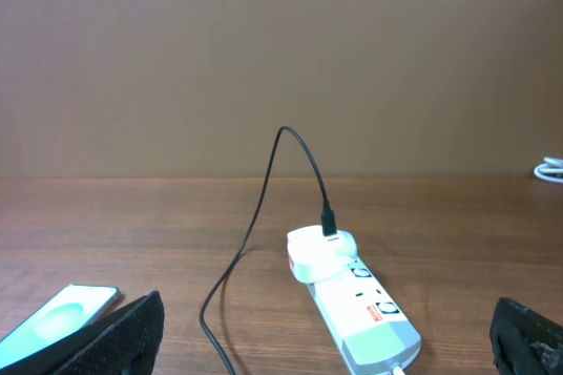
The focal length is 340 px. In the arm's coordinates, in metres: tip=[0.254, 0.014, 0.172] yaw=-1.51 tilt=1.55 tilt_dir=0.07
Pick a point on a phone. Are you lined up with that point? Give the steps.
Phone: pixel (80, 303)
Going straight down, the gripper lands: below the image
Offset right in the image ≈ -0.268 m
Offset up in the image ≈ 0.193 m
Image right, in the arm's axes = (cos(yaw), sin(yaw)) = (cos(-1.51), sin(-1.51)) = (0.061, -0.998)
Image up, in the arm's axes = (-sin(yaw), cos(yaw)) = (0.998, 0.061)
Move = offset right · image right + offset up · image up = -0.268 · (0.061, -0.998) + 0.193 · (0.998, 0.061) = (0.176, 0.279) m
Target = tip + move = (0.254, 0.014) + (0.176, 0.279) = (0.430, 0.293) m
Length of the move = √(0.176² + 0.279²) = 0.330 m
Lined up (within 0.02 m)? 0.330 ≥ 0.02, so no
